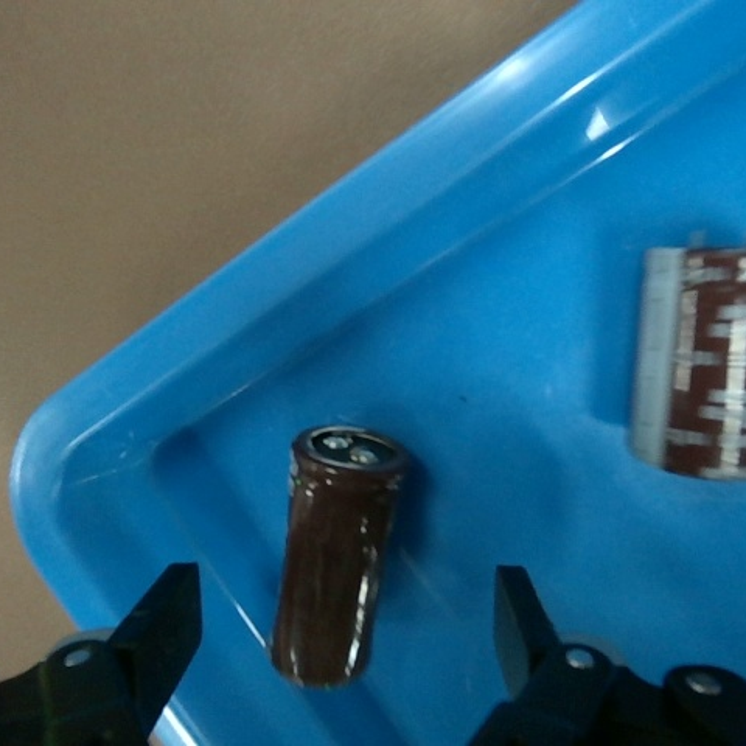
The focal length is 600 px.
What is the longest dimension of the dark brown capacitor at (345, 470)? Report lengths in m.
=> 0.065
Estimate the dark brown capacitor at (345, 470)'s real width, not how big it looks in the image. Report lengths in m.
=> 0.023
Give the depth of the dark brown capacitor at (345, 470) relative to the camera. Report lengths in m.
=> 0.138
Compute the depth of the electrolytic capacitor at (718, 306) in camera coordinates. Report lengths in m.
=> 0.113
